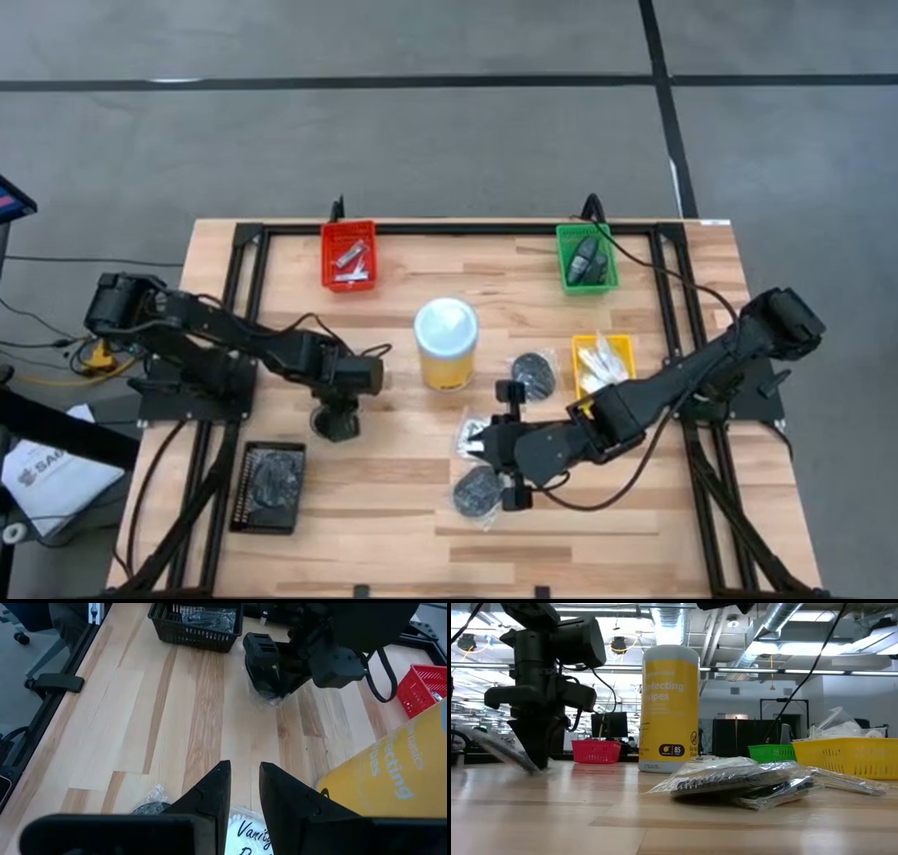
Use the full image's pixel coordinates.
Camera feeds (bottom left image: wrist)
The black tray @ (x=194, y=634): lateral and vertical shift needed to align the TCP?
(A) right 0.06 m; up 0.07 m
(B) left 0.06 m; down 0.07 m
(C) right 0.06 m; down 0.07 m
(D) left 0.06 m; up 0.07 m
(D) left 0.06 m; up 0.07 m
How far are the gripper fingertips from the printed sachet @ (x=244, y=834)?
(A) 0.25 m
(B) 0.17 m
(B) 0.17 m
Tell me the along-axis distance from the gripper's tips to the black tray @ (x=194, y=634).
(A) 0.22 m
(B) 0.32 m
(B) 0.32 m
